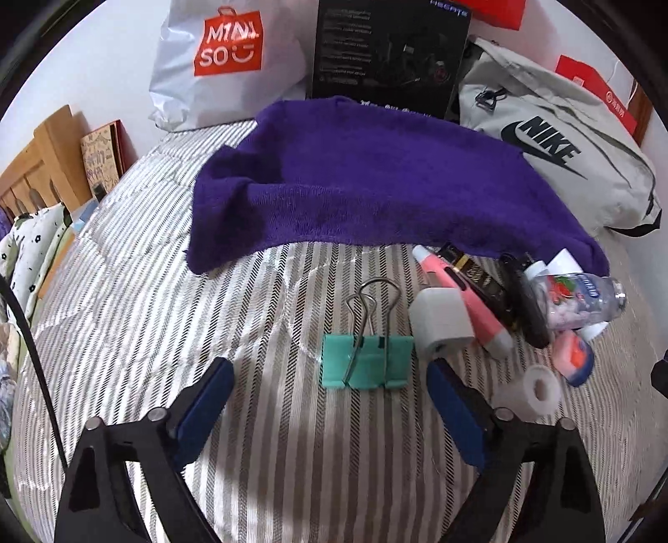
Of the spot at pixel 264,457 and the spot at pixel 535,285, which is a longer way from the camera?
the spot at pixel 535,285
How far off is the spot at pixel 491,412 from whoever took this picture?
6.5 cm
Distance to the spot at pixel 135,252 exceeds distance to the spot at pixel 464,444 by how much?
8.9 cm
What's the length of the vector from the spot at pixel 491,412 to the spot at pixel 135,252?
23.4 cm
